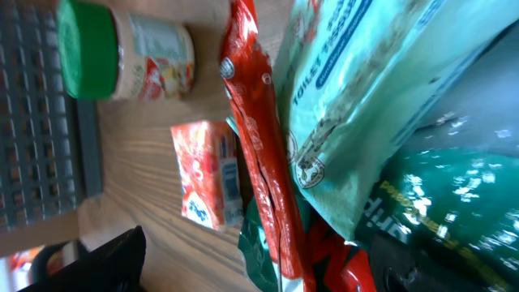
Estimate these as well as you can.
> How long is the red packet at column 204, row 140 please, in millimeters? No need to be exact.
At its longest, the red packet at column 204, row 140 measures roughly 72 millimeters.
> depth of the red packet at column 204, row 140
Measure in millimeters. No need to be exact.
From where the picture was taken, the red packet at column 204, row 140 is about 173 millimeters away.
